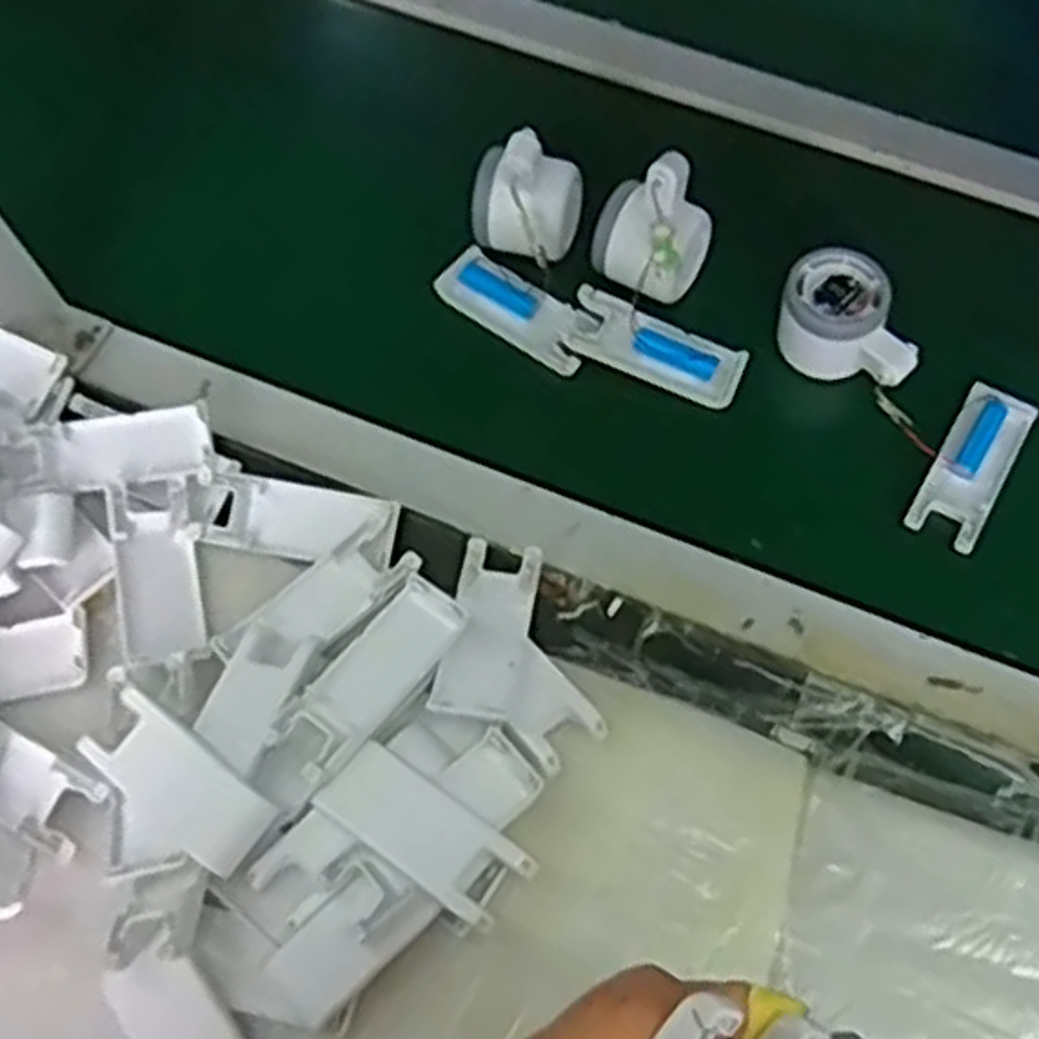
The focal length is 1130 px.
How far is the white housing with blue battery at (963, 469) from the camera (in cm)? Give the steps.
Endpoints: (1027, 402), (954, 551)
Real size ≈ 9.3 cm
Apparent size = √((1027 − 954)² + (551 − 402)²) = 166 px
Distance from the camera = focal length × real size / apparent size = 1130 × 9.3 / 166 = 63.3 cm
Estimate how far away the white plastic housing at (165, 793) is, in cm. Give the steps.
Endpoints: (79, 740), (236, 870)
Real size ≈ 9.4 cm
Apparent size = √((236 − 79)² + (870 − 740)²) = 204 px
Distance from the camera = focal length × real size / apparent size = 1130 × 9.4 / 204 = 52.1 cm
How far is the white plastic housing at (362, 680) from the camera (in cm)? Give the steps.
Endpoints: (457, 607), (299, 775)
Real size ≈ 11.1 cm
Apparent size = √((457 − 299)² + (775 − 607)²) = 231 px
Distance from the camera = focal length × real size / apparent size = 1130 × 11.1 / 231 = 54.3 cm
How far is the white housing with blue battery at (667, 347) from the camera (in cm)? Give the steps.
Endpoints: (577, 298), (745, 370)
Real size ≈ 10.6 cm
Apparent size = √((745 − 577)² + (370 − 298)²) = 183 px
Distance from the camera = focal length × real size / apparent size = 1130 × 10.6 / 183 = 65.5 cm
